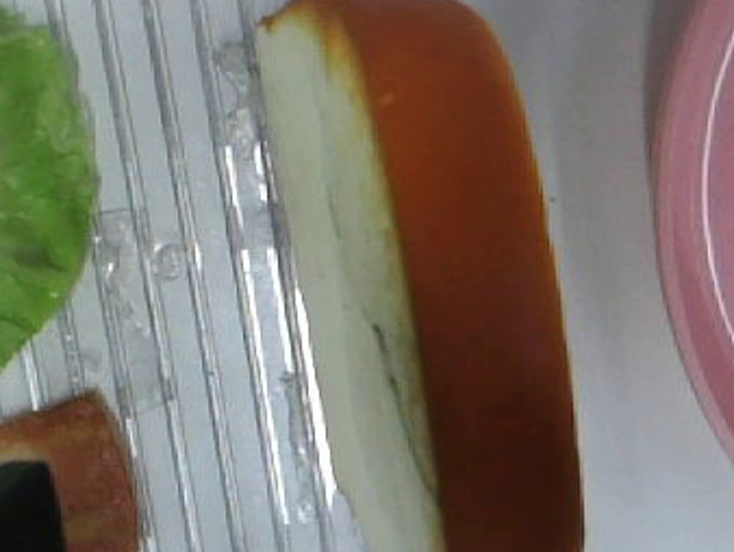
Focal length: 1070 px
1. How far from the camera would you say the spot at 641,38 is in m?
0.246 m
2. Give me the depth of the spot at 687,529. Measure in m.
0.265 m
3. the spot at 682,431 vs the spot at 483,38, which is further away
the spot at 682,431
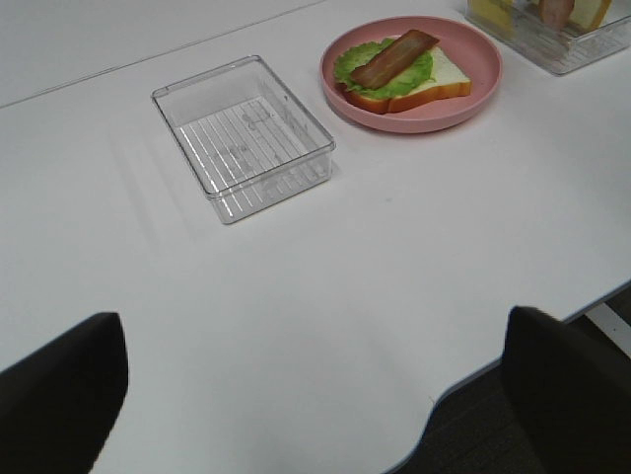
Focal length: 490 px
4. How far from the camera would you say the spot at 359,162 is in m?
0.514 m
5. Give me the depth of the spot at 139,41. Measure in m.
0.711 m
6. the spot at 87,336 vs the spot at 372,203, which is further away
the spot at 372,203
